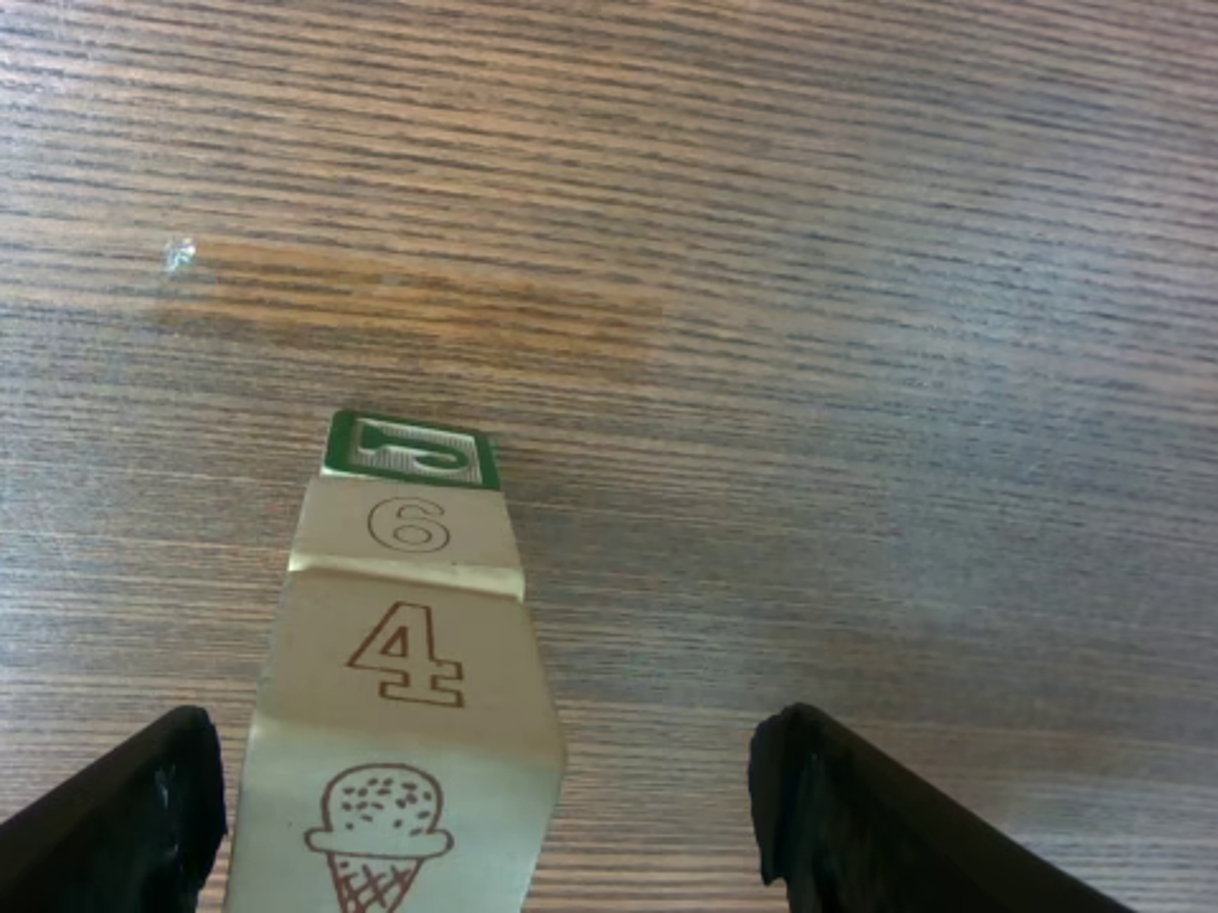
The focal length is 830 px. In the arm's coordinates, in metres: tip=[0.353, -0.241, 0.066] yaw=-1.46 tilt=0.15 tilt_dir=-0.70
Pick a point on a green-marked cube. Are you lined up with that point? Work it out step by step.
Green-marked cube: at (384, 447)
Where the gripper would land: (495, 750)
Error right in the picture: about -0.013 m
Error up in the picture: about 0.017 m
Picture right, in the arm's axes = (cos(yaw), sin(yaw)) = (cos(-1.46), sin(-1.46)) = (0.111, -0.994)
Picture up, in the arm's axes = (-sin(yaw), cos(yaw)) = (0.994, 0.111)
Move = error right * picture right + error up * picture up = -0.013 * (0.111, -0.994) + 0.017 * (0.994, 0.111) = (0.015, 0.015) m
Goal = tip + move = (0.353, -0.241) + (0.015, 0.015) = (0.368, -0.226) m
Distance to move = sqrt(0.015^2 + 0.015^2) = 0.021 m
Lined up (within 0.02 m)? 0.021 >= 0.02, so no
